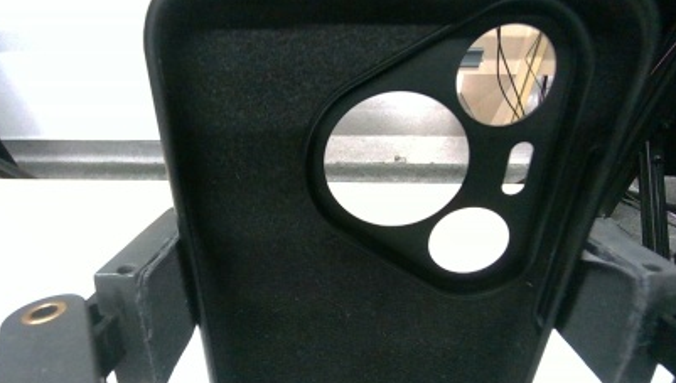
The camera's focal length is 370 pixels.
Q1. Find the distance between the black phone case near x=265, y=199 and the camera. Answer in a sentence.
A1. Judging by eye, the black phone case near x=265, y=199 is 0.069 m from the camera.

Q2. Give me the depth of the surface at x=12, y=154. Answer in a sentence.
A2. The surface at x=12, y=154 sits 1.427 m from the camera.

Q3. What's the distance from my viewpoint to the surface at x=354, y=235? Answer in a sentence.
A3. In this image, the depth of the surface at x=354, y=235 is roughly 0.071 m.

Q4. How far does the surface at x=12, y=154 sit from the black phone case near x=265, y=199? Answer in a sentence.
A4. The distance from the black phone case near x=265, y=199 to the surface at x=12, y=154 is 1.870 m.

